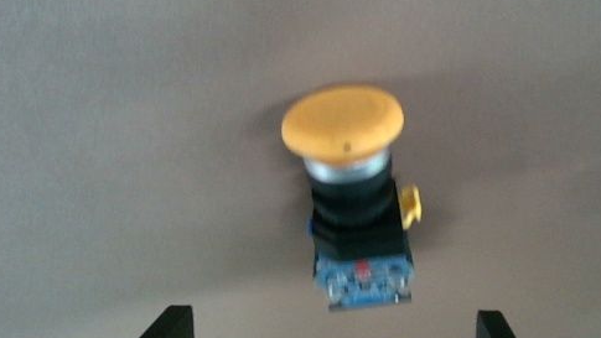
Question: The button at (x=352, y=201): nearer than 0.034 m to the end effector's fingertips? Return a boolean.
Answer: false

